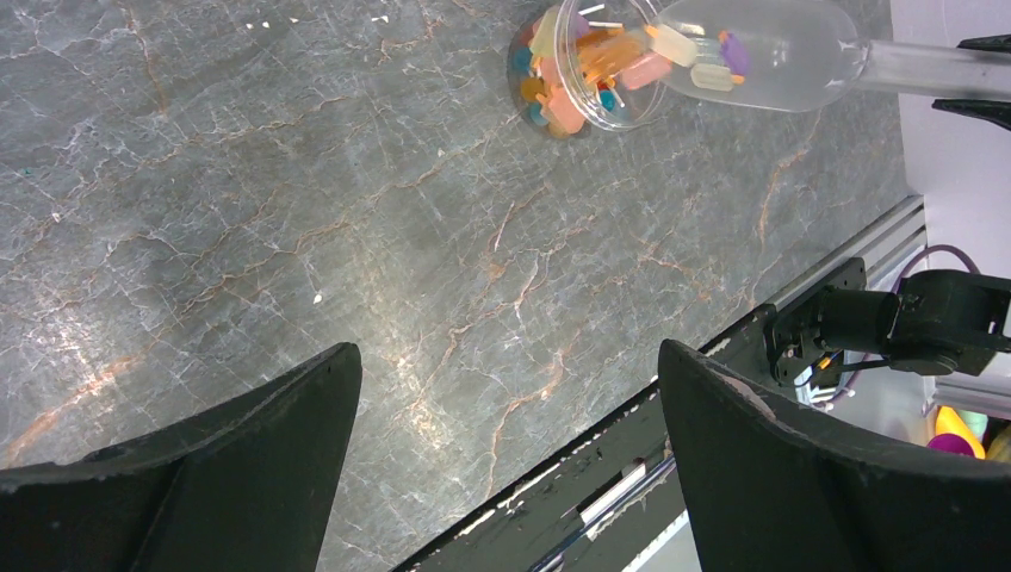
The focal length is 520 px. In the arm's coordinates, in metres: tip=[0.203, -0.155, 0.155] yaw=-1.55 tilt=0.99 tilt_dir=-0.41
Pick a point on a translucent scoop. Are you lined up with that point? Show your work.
Translucent scoop: pixel (791, 50)
Spot straight below the gripper: (359, 317)
Error right in the picture ≈ 0.207 m
Error up in the picture ≈ 0.147 m
Picture right, in the arm's axes = (cos(yaw), sin(yaw)) = (cos(-1.55), sin(-1.55)) = (0.021, -1.000)
Picture up, in the arm's axes = (-sin(yaw), cos(yaw)) = (1.000, 0.021)
Move = error right · picture right + error up · picture up = 0.207 · (0.021, -1.000) + 0.147 · (1.000, 0.021) = (0.151, -0.204) m
Goal = tip + move = (0.203, -0.155) + (0.151, -0.204) = (0.354, -0.359) m
Length of the move = √(0.151² + (-0.204)²) = 0.254 m
Lined up (within 0.02 m)? 0.254 ≥ 0.02, so no
